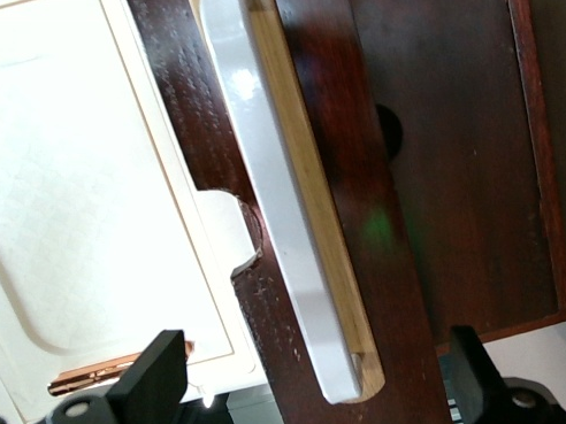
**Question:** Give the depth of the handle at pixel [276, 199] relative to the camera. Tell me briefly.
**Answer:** Depth: 150 millimeters.

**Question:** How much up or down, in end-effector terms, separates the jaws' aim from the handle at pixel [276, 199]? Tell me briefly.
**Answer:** Jog 44 millimeters up.

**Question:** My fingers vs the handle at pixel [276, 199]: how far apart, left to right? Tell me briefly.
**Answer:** I'd say 12 millimeters to the left.

